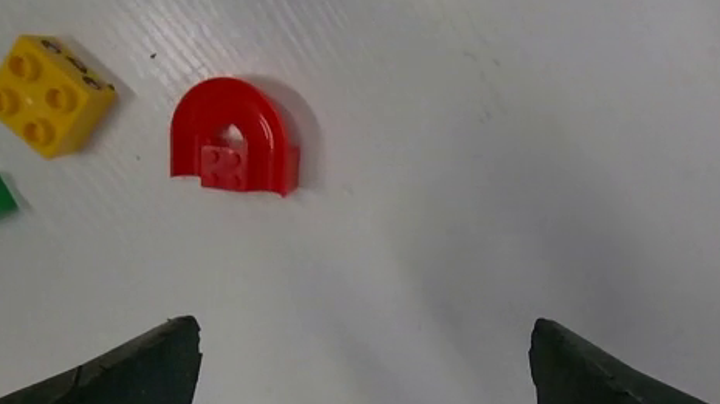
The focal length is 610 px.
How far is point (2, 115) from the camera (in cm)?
21.5
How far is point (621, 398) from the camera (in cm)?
9.3
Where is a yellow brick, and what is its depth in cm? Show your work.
Position in the image: (47, 96)
Edges: (15, 134), (78, 59)
Span in pixels = √((78 - 15)² + (134 - 59)²) = 98 px
Real span ≈ 3.5 cm
Depth = focal length × real span / span in pixels = 610 × 3.5 / 98 = 21.8 cm
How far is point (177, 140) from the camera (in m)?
0.225
